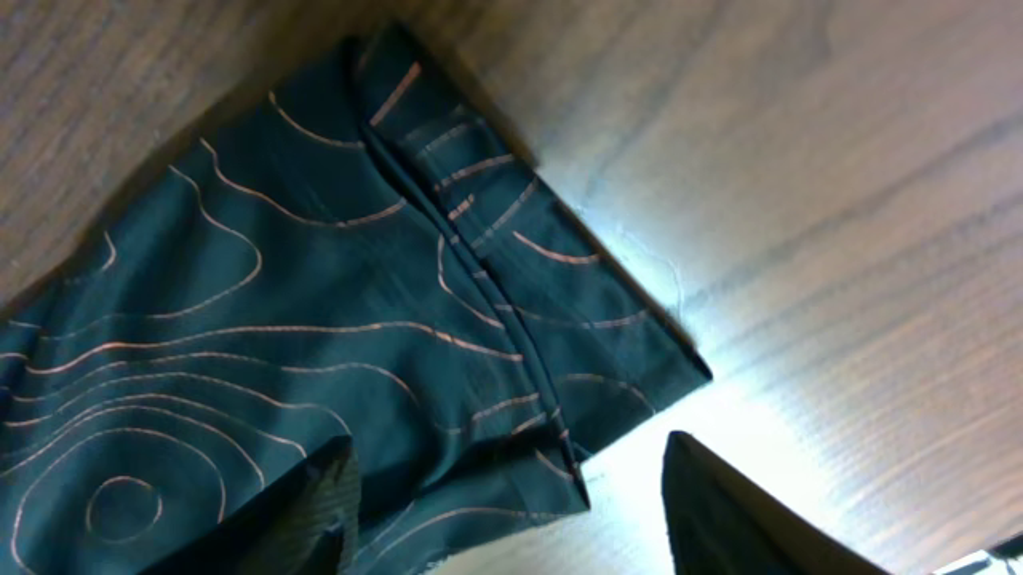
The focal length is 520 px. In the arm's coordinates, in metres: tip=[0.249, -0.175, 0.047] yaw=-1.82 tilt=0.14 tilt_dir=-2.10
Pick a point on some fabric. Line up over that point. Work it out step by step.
Fabric: at (349, 285)
Going straight down, the gripper lands at: (478, 311)
Error right in the picture ~ -0.035 m
Error up in the picture ~ 0.011 m
Picture right, in the arm's axes = (cos(yaw), sin(yaw)) = (cos(-1.82), sin(-1.82)) = (-0.247, -0.969)
Picture up, in the arm's axes = (-sin(yaw), cos(yaw)) = (0.969, -0.247)
Move = error right * picture right + error up * picture up = -0.035 * (-0.247, -0.969) + 0.011 * (0.969, -0.247) = (0.019, 0.031) m
Target = tip + move = (0.249, -0.175) + (0.019, 0.031) = (0.268, -0.144) m
Distance to move = sqrt(0.019**2 + 0.031**2) = 0.036 m
Lined up to begin with (within 0.02 m)? 0.036 >= 0.02, so no
